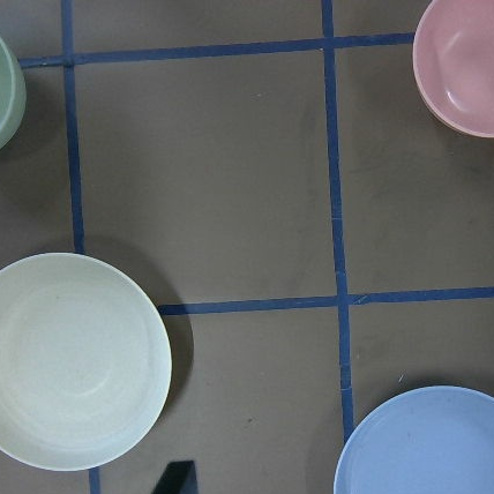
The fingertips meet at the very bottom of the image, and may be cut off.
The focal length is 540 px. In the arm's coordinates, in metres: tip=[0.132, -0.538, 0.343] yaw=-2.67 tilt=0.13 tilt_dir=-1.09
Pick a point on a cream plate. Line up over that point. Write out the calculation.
Cream plate: at (61, 360)
Spot straight below the gripper: (334, 348)
Offset right in the image ≈ -0.258 m
Offset up in the image ≈ -0.006 m
Image right, in the arm's axes = (cos(yaw), sin(yaw)) = (cos(-2.67), sin(-2.67)) = (-0.891, -0.454)
Image up, in the arm's axes = (-sin(yaw), cos(yaw)) = (0.454, -0.891)
Move = offset right * image right + offset up * image up = -0.258 * (-0.891, -0.454) + (-0.006) * (0.454, -0.891) = (0.227, 0.122) m
Target = tip + move = (0.132, -0.538) + (0.227, 0.122) = (0.359, -0.416) m
Distance to move = sqrt(0.227^2 + 0.122^2) = 0.258 m
Already lined up (within 0.02 m)? 0.258 >= 0.02, so no
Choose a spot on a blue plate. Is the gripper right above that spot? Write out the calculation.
Blue plate: at (443, 473)
Spot straight below the gripper: (334, 348)
Offset right in the image ≈ 0.101 m
Offset up in the image ≈ -0.122 m
Image right, in the arm's axes = (cos(yaw), sin(yaw)) = (cos(-2.67), sin(-2.67)) = (-0.891, -0.454)
Image up, in the arm's axes = (-sin(yaw), cos(yaw)) = (0.454, -0.891)
Move = offset right * image right + offset up * image up = 0.101 * (-0.891, -0.454) + (-0.122) * (0.454, -0.891) = (-0.145, 0.063) m
Target = tip + move = (0.132, -0.538) + (-0.145, 0.063) = (-0.013, -0.475) m
Distance to move = sqrt((-0.145)^2 + 0.063^2) = 0.158 m
Lined up (within 0.02 m)? 0.158 >= 0.02, so no
